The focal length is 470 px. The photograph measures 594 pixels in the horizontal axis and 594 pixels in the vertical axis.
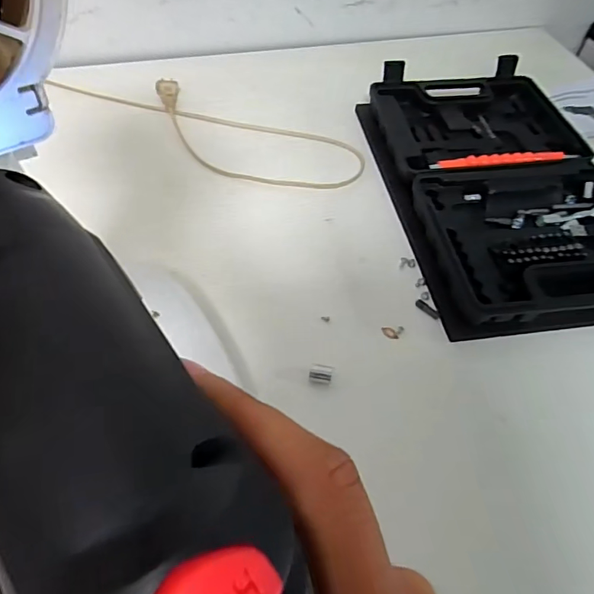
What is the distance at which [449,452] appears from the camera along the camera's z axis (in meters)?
0.392

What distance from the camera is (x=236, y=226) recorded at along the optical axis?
1.554 feet

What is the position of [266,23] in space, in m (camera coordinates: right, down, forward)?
(-0.044, -0.391, 0.648)

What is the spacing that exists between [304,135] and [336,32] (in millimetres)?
238

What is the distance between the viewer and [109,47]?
61.3 cm

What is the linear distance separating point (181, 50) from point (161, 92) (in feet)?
0.402

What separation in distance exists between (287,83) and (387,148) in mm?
190

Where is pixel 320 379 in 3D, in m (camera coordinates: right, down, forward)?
(0.018, 0.064, 0.381)

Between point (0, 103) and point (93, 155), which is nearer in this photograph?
point (0, 103)

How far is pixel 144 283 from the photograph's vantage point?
0.389m

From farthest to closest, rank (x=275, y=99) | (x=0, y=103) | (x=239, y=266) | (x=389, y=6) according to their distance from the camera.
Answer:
(x=389, y=6) > (x=275, y=99) > (x=239, y=266) > (x=0, y=103)

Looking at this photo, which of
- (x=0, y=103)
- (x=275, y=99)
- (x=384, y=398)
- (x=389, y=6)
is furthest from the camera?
(x=389, y=6)

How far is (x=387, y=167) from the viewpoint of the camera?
1.707 ft

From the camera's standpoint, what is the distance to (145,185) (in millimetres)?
486

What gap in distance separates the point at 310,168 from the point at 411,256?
0.157 m

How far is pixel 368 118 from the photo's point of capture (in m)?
0.571

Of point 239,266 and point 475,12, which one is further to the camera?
point 475,12

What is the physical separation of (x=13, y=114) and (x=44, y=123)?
0.034 feet

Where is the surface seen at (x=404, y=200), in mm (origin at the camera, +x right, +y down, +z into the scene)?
(110, -100, 487)

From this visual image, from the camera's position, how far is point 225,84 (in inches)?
23.91

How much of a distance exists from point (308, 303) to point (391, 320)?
0.074 meters

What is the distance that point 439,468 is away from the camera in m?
0.389

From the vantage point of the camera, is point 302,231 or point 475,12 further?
point 475,12
